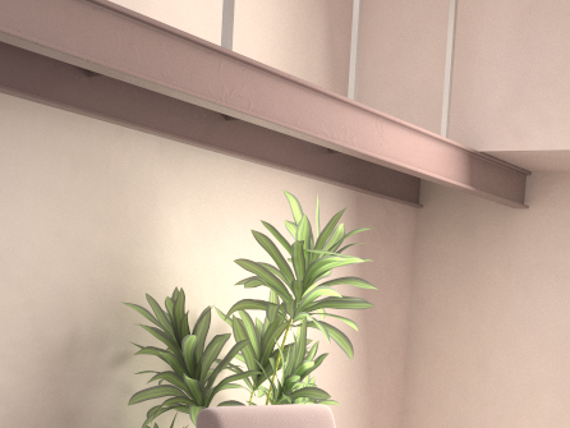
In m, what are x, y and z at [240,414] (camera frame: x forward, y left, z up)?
(4.22, 0.17, -0.72)

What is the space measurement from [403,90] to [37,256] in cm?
255

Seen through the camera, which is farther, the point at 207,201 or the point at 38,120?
the point at 207,201

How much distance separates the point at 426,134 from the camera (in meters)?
5.73

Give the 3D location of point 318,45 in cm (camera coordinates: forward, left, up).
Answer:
(645, -19, 86)

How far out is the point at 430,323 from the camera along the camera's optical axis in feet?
22.9

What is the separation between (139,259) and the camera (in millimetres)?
5143

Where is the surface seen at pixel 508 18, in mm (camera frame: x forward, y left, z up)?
(6181, -1149, 983)

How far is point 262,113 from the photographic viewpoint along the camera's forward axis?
15.4 feet

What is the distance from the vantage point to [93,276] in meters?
4.92

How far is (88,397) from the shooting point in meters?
4.87

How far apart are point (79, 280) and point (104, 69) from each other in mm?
1151

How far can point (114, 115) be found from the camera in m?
5.03

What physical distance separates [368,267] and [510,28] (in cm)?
150

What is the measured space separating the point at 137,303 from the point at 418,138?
1.58 m

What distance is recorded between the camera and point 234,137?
567cm

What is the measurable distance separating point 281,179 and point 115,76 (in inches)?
79.3

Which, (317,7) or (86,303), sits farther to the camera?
(317,7)

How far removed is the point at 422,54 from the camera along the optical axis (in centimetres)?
645

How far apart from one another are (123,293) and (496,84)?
232 centimetres

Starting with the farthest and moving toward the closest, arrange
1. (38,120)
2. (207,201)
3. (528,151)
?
(528,151) > (207,201) > (38,120)

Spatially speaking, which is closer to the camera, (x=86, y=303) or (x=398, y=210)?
(x=86, y=303)

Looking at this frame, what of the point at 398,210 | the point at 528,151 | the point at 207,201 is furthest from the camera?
the point at 398,210
